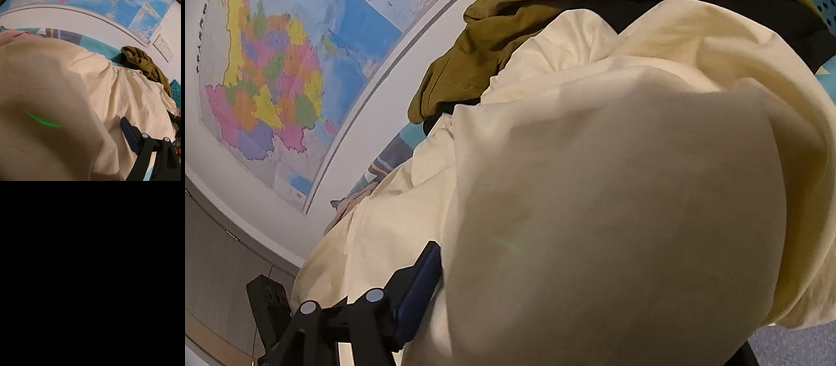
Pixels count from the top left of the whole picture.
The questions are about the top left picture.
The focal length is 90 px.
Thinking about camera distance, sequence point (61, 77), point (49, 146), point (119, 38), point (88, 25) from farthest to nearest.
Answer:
point (119, 38) > point (88, 25) > point (61, 77) > point (49, 146)

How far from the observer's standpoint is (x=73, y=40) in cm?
29.1

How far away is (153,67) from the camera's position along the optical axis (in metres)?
0.26

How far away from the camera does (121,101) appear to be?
4.92 inches

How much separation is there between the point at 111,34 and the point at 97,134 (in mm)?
369

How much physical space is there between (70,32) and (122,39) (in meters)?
0.23

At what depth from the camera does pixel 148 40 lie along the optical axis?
0.31 meters

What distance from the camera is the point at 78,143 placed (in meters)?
0.07

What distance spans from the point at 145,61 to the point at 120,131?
0.27 meters

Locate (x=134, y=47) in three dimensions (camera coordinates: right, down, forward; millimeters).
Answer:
(215, -217, 342)

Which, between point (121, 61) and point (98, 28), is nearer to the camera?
point (98, 28)

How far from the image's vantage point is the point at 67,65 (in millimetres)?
111

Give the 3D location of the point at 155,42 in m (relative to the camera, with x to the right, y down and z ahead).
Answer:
(0.348, -0.271, 0.307)

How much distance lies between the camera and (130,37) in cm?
30.8

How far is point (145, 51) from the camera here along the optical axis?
365 mm

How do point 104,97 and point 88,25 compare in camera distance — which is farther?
point 88,25

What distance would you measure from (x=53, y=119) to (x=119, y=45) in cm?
40.0

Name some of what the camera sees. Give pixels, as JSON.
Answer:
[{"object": "cream garment", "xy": [125, 89]}]
